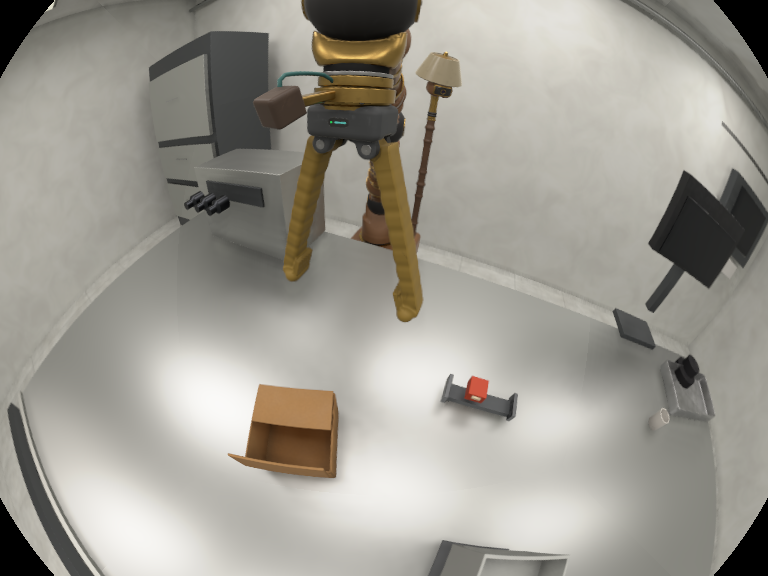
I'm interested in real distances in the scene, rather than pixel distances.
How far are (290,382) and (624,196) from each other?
2.78m

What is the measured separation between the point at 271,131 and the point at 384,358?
2.90m

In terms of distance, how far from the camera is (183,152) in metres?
1.87

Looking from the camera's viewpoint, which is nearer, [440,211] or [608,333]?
[608,333]

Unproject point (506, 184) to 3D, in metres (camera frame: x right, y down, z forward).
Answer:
(1.074, -0.908, 2.021)

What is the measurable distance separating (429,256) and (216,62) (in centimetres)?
271.3

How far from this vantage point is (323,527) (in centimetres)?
40.5

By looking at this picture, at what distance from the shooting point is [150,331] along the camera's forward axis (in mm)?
700

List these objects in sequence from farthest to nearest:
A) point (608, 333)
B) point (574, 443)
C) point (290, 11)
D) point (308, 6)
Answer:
point (290, 11)
point (608, 333)
point (574, 443)
point (308, 6)

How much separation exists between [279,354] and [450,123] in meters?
2.13

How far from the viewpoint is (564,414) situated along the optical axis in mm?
634

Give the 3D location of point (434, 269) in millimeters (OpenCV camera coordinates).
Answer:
(211, -77, 1089)

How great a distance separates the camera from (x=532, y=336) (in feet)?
2.83

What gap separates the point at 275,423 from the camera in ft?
1.51

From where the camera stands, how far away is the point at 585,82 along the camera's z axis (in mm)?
1160

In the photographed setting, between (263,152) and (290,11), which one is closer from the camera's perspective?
(263,152)

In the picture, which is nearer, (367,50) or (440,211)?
(367,50)

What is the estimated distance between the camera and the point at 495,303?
0.97m

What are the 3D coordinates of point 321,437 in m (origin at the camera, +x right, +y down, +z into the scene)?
(-0.155, 0.370, 0.569)

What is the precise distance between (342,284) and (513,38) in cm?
221.1

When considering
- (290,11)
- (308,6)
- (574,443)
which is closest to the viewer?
(308,6)

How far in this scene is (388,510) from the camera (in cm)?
45.2

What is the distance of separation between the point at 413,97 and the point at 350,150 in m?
0.82
